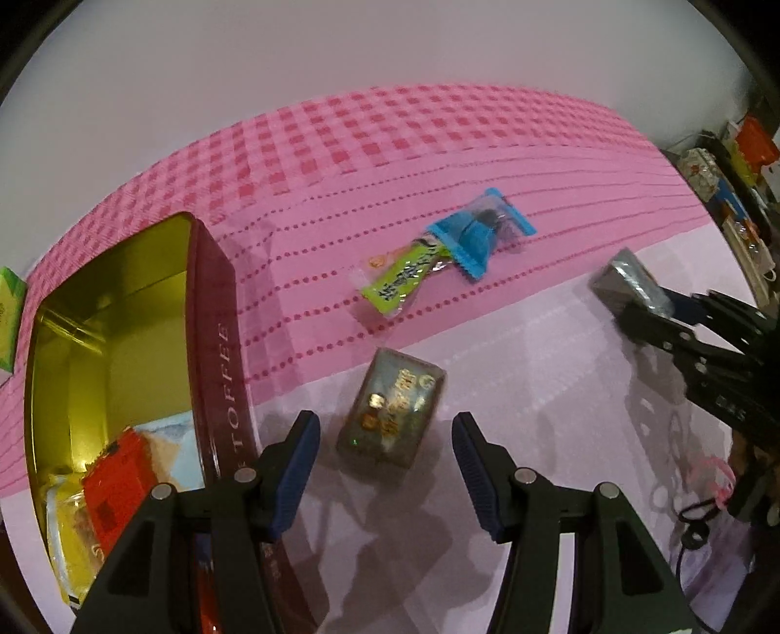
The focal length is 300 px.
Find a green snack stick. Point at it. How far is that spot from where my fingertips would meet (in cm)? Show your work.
Where the fingertips would meet: pixel (384, 412), depth ≈ 13.1 cm
Green snack stick: pixel (407, 271), depth ≈ 13.2 cm
Ahead = object depth - fingertip depth = 13.2 - 13.1 = 0.1 cm
Right of the fingertips ≈ 1.0 cm
Down from the fingertips ≈ -6.3 cm
Distance = √(ahead² + right² + down²) = √(0.1² + 1.0² + (-6.3)²) = 6.4 cm
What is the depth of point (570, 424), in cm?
12.9
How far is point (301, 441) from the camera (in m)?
0.092
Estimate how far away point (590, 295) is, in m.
0.155
